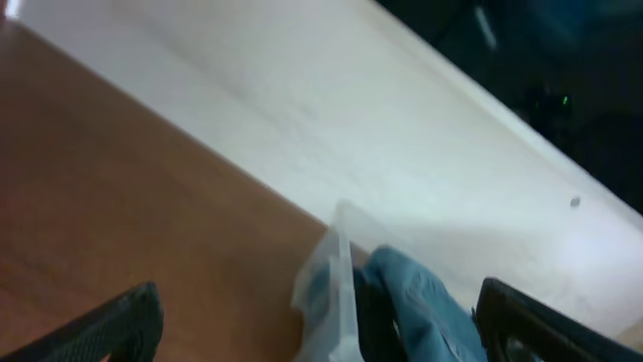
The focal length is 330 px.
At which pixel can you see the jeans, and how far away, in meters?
(412, 301), 0.315 meters

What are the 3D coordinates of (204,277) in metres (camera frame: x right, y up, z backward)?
(-0.136, -0.110, -0.376)

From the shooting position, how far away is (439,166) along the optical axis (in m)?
0.63

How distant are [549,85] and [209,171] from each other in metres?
0.63

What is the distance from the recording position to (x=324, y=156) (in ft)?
2.09

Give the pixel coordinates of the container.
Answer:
[327,282]

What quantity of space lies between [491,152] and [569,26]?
0.24m

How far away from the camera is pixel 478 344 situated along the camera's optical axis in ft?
1.14

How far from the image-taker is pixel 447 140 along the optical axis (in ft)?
2.00

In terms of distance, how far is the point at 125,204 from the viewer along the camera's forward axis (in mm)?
391

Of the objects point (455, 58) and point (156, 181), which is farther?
point (455, 58)

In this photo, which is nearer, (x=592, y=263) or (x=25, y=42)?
(x=25, y=42)

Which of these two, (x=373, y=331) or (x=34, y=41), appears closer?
(x=373, y=331)

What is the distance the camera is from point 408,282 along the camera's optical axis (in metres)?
0.35

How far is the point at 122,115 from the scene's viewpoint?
0.54 m

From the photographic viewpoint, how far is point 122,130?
0.51 m

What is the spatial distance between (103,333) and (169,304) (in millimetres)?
287

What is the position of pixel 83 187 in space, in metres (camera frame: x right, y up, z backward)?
(-0.275, -0.007, -0.373)

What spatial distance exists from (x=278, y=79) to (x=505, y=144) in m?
0.44
